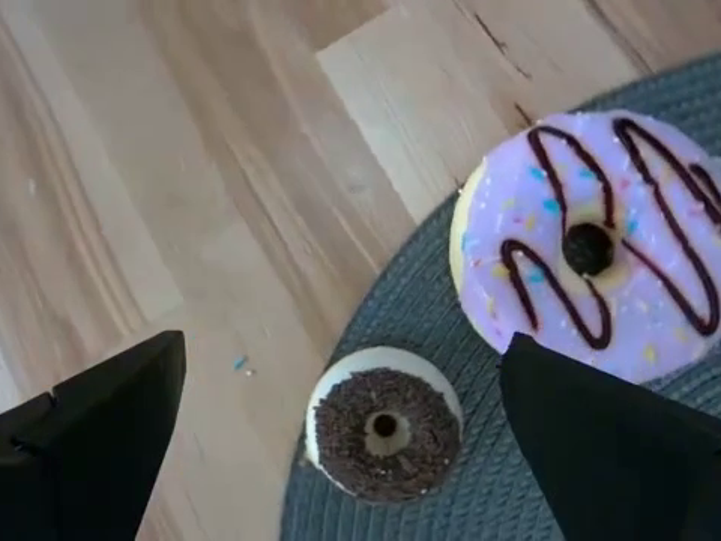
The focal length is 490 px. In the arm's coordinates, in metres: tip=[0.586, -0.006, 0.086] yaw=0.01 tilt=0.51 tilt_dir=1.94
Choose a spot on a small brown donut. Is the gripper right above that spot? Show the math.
Small brown donut: at (386, 430)
Going straight down, the gripper lands at: (367, 352)
Error right in the image ~ 0.006 m
Error up in the image ~ -0.023 m
Image right, in the arm's axes = (cos(yaw), sin(yaw)) = (cos(0.01), sin(0.01)) = (1.000, 0.010)
Image up, in the arm's axes = (-sin(yaw), cos(yaw)) = (-0.010, 1.000)
Move = error right * image right + error up * image up = 0.006 * (1.000, 0.010) + (-0.023) * (-0.010, 1.000) = (0.006, -0.023) m
New position = tip + move = (0.586, -0.006) + (0.006, -0.023) = (0.592, -0.029) m
Length of the move = sqrt(0.006**2 + (-0.023)**2) = 0.024 m
Lined up (within 0.02 m)? 0.024 >= 0.02, so no
